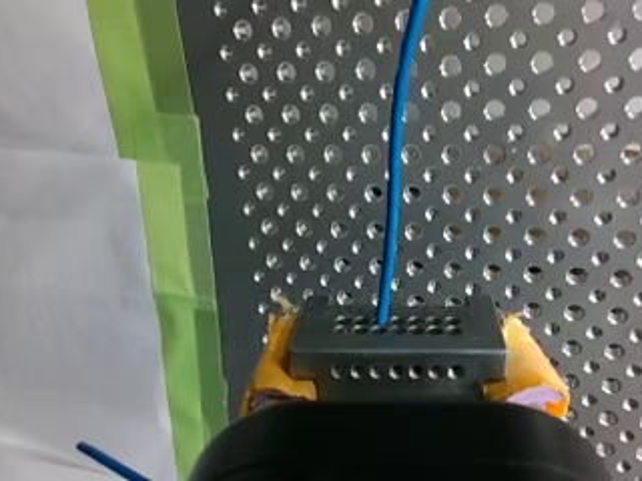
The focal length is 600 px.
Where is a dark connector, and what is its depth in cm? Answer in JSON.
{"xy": [398, 337], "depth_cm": 11.8}
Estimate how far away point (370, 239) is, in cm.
31.4
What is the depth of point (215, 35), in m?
0.29
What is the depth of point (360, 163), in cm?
30.0
